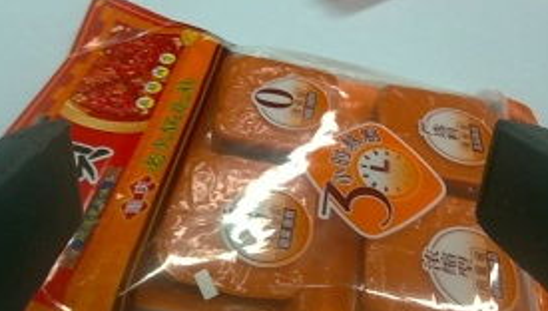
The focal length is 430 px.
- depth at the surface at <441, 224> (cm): 17.6
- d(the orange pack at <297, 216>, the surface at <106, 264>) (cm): 7.5
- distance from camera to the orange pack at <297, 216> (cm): 17.2
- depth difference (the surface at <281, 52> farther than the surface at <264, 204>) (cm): 8.1
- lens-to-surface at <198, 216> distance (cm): 17.0
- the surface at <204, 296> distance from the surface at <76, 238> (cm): 5.8
